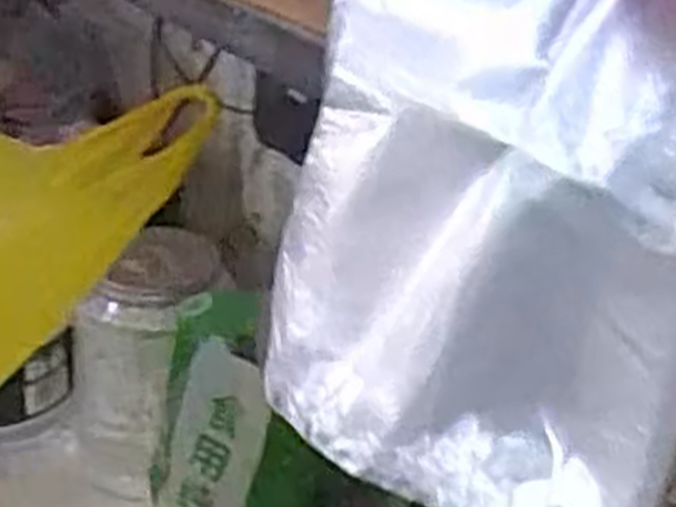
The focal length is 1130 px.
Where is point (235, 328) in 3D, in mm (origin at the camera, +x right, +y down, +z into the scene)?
(-83, 60, 917)

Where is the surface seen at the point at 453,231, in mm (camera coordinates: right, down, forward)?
(28, -5, 274)

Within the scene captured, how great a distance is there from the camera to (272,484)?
2.932 feet

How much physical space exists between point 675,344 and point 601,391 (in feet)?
0.070

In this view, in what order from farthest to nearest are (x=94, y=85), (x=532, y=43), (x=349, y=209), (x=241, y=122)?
(x=94, y=85), (x=241, y=122), (x=349, y=209), (x=532, y=43)

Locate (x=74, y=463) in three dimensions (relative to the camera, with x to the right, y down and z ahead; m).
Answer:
(-0.251, 0.199, 1.070)

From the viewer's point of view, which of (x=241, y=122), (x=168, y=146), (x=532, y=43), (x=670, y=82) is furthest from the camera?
(x=241, y=122)

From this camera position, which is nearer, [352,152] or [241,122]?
[352,152]

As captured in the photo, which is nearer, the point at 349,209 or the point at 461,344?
the point at 461,344

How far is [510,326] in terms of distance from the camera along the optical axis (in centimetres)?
26.5

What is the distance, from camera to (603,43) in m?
0.256

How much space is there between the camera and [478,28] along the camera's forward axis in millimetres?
287

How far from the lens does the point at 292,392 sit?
0.307 meters

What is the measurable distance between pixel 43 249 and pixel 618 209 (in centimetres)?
59.6

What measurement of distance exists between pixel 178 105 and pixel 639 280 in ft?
1.986

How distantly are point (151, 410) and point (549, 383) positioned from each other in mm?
814

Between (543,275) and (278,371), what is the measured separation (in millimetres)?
88

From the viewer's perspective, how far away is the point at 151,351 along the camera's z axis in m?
1.012

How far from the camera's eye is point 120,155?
0.817 m

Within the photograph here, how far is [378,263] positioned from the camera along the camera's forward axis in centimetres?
29.3

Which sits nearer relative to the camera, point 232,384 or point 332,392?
point 332,392

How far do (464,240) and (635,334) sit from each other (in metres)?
0.047

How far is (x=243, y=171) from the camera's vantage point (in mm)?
1163
